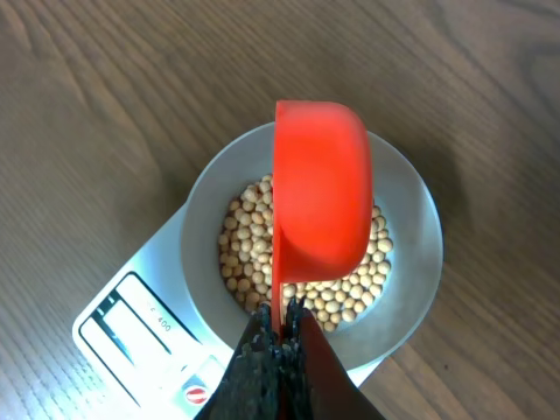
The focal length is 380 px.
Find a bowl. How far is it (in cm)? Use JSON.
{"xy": [365, 338], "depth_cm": 17.7}
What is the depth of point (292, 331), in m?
0.084
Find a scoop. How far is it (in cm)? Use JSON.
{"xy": [322, 170], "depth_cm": 9.5}
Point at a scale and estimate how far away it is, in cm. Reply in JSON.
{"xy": [148, 343], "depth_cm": 23.3}
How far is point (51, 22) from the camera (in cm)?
30.7
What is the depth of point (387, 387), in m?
0.233
